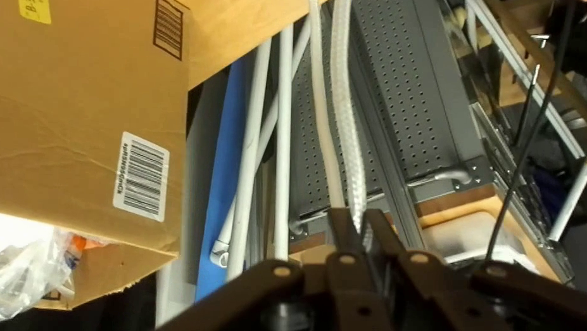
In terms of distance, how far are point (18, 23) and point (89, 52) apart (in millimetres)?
60

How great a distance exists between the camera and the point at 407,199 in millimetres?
988

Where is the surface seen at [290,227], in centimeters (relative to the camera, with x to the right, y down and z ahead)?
(-0.9, 15.9, 119.1)

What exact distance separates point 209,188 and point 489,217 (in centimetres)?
82.6

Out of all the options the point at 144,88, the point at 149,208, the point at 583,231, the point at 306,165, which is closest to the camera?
the point at 149,208

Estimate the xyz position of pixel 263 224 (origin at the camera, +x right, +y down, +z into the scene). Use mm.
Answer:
(-87, 168, 1306)

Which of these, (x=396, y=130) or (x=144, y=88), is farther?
(x=396, y=130)

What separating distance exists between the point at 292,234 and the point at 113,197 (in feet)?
2.77

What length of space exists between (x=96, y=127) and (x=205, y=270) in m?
0.93

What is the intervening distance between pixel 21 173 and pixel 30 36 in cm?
12.4

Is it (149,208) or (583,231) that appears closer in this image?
(149,208)

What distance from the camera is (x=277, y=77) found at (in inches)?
48.77

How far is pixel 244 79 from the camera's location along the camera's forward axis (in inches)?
56.50

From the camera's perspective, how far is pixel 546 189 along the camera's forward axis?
248.9cm

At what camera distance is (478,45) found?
6.336ft

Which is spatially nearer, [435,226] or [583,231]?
[435,226]

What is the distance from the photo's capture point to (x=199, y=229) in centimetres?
135.9

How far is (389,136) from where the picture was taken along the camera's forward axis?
3.793ft

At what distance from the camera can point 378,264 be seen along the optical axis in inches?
5.93

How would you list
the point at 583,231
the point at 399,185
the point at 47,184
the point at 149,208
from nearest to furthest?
1. the point at 47,184
2. the point at 149,208
3. the point at 399,185
4. the point at 583,231

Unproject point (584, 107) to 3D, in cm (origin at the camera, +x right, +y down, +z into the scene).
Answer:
(81.5, -16.2, 134.9)

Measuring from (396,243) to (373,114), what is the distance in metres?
0.95

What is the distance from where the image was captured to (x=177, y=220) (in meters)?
0.41
